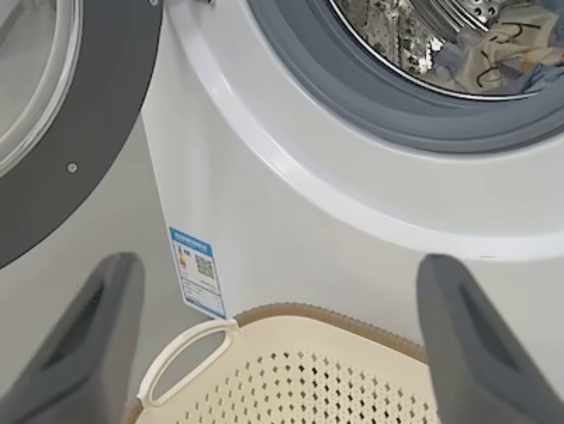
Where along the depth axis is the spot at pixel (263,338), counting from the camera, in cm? Its depth is about 59.8 centimetres.
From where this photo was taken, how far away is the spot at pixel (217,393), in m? Roughly 0.582 metres.
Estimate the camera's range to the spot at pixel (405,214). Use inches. Somewhere near 20.9 inches.
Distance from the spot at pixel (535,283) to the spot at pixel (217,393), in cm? About 26.8 centimetres.
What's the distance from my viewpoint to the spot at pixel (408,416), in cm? Roughly 57.1 centimetres.
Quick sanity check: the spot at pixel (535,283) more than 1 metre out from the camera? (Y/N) N.
